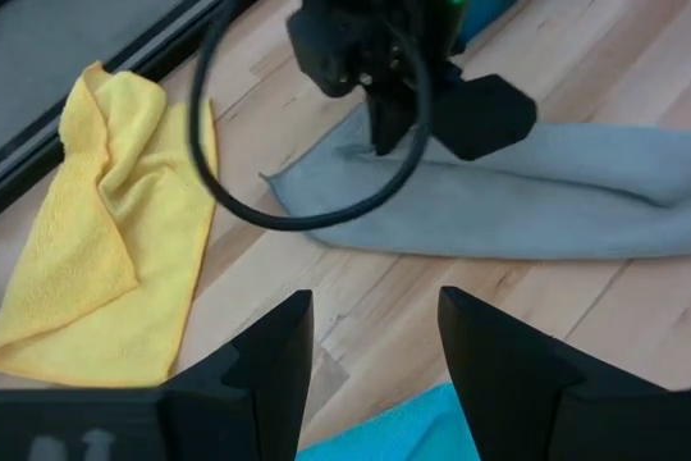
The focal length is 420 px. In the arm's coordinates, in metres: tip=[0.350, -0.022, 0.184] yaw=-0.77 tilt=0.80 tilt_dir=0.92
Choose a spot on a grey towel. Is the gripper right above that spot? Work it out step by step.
Grey towel: pixel (600, 191)
Going straight down, the gripper lands at: (386, 385)
Offset right in the image: about 0.167 m
Offset up in the image: about 0.134 m
Image right, in the arm's axes = (cos(yaw), sin(yaw)) = (cos(-0.77), sin(-0.77)) = (0.718, -0.696)
Image up, in the arm's axes = (-sin(yaw), cos(yaw)) = (0.696, 0.718)
Move = offset right * image right + offset up * image up = 0.167 * (0.718, -0.696) + 0.134 * (0.696, 0.718) = (0.213, -0.020) m
Target = tip + move = (0.350, -0.022) + (0.213, -0.020) = (0.563, -0.042) m
Length of the move = sqrt(0.213^2 + (-0.020)^2) = 0.214 m
Lined up (within 0.02 m)? 0.214 >= 0.02, so no
